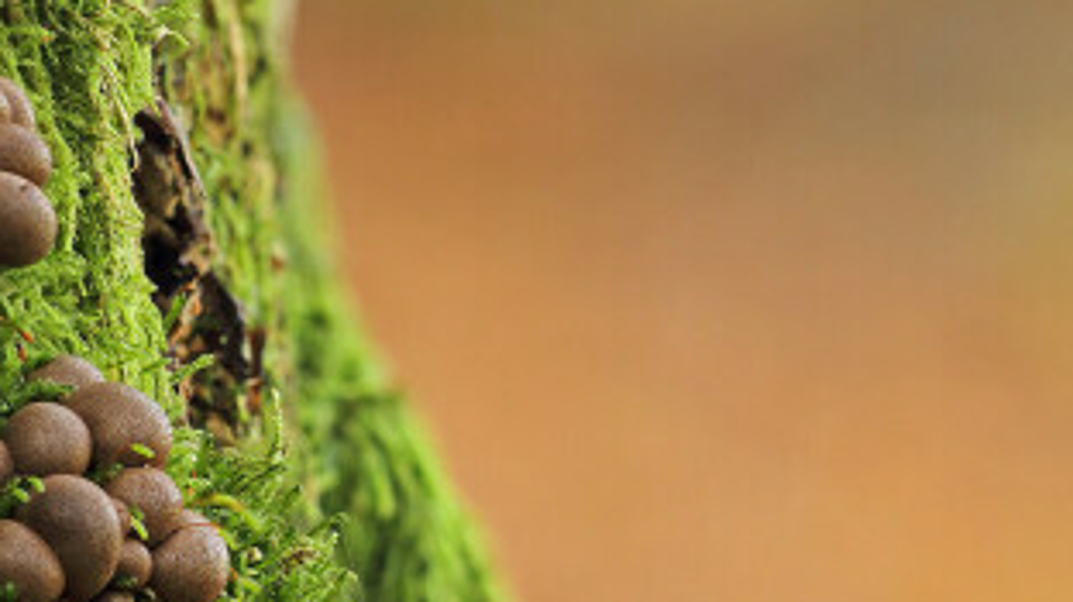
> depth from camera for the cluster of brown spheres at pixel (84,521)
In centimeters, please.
23.6 cm
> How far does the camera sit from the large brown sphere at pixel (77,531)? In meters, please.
0.236 m
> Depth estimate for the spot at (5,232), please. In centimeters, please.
24.4 cm
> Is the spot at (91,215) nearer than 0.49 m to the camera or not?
yep
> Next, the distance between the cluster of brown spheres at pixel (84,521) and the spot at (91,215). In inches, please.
1.7 in
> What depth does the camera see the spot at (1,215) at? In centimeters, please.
24.4 cm
